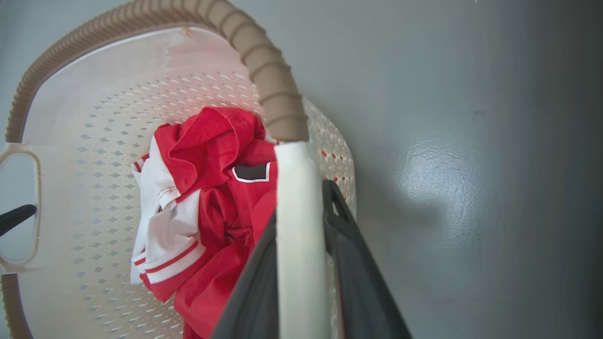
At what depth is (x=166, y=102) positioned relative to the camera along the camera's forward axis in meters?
0.201

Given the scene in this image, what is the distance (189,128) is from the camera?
0.198 m

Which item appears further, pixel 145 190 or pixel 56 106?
pixel 145 190

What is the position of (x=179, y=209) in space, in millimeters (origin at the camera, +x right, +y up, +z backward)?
(-109, -36, -203)

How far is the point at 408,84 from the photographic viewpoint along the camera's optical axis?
218mm

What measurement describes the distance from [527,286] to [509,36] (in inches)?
8.40

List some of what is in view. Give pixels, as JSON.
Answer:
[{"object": "laundry basket", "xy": [94, 94]}]

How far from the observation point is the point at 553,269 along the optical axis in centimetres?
17.2

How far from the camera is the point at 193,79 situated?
17.1 centimetres

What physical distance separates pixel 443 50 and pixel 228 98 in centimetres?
19.9

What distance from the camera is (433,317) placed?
0.207 metres

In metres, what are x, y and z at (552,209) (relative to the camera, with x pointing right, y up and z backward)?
(0.200, -0.033, -0.174)

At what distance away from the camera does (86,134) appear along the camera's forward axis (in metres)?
0.203

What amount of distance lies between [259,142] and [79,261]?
0.686 ft

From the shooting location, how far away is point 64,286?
199 mm

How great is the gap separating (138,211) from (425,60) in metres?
0.331
